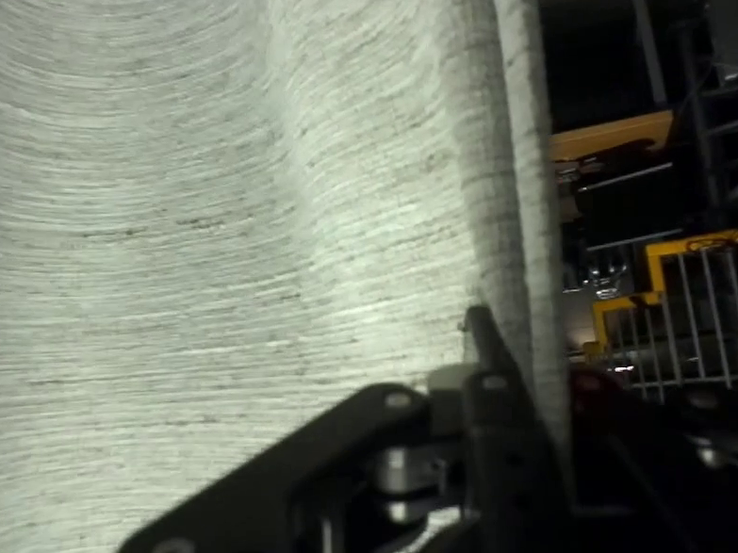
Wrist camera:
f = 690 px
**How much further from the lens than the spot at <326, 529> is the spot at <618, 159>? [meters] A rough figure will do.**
3.5 m

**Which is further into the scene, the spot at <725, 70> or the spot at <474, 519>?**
the spot at <725, 70>

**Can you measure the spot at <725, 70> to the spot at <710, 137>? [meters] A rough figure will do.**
0.3 m

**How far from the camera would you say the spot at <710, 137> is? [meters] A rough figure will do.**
3.6 m

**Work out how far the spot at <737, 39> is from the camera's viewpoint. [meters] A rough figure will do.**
3.5 m

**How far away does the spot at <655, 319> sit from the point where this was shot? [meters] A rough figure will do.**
3.7 m

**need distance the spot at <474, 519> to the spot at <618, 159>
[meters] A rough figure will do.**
3.8 m

